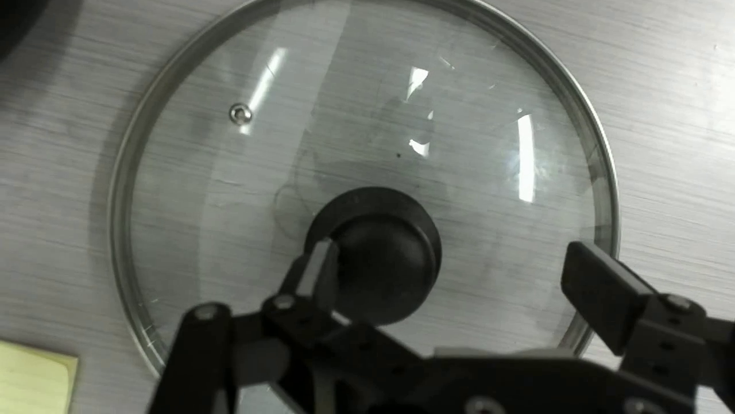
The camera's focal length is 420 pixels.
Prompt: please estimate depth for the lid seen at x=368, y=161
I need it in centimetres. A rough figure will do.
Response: 22cm, roughly.

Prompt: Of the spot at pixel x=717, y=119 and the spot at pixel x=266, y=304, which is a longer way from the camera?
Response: the spot at pixel x=717, y=119

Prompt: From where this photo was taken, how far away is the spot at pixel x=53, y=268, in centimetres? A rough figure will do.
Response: Looks like 22cm.

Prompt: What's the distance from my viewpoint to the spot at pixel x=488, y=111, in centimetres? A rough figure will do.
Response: The camera is 22cm from the spot at pixel x=488, y=111.

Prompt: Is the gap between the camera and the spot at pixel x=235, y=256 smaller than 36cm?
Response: yes

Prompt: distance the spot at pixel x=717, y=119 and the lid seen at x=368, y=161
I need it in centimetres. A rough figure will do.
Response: About 18cm.

